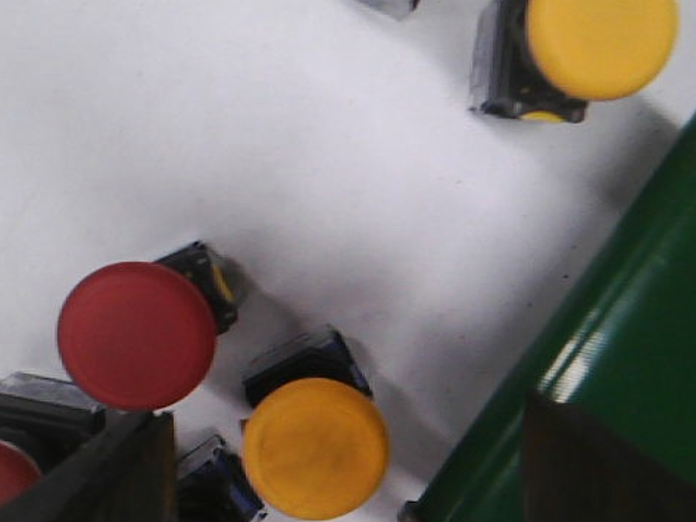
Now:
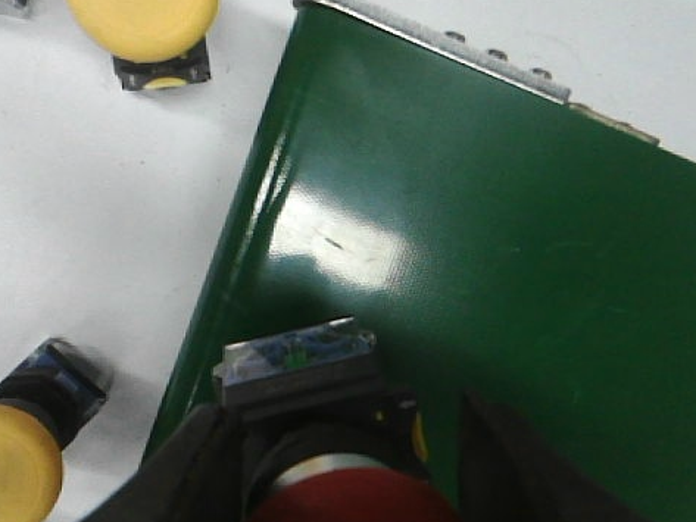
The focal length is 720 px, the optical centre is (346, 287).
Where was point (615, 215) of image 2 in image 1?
out of view
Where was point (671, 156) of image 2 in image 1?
out of view
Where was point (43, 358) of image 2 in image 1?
[333, 345]
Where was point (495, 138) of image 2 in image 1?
out of view
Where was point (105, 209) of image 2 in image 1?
[412, 216]
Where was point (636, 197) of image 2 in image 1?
out of view
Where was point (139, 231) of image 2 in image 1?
[436, 245]
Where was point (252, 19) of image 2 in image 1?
hidden
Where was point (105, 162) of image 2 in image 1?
[426, 172]
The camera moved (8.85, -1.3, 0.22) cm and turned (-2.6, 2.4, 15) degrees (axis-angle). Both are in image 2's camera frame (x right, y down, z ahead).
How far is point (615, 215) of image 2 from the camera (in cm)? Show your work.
In image 1: out of view, so can't triangulate
Estimated depth ≈ 21.3 cm
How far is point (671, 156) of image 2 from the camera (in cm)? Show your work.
In image 1: out of view, so can't triangulate
Estimated depth ≈ 21.3 cm
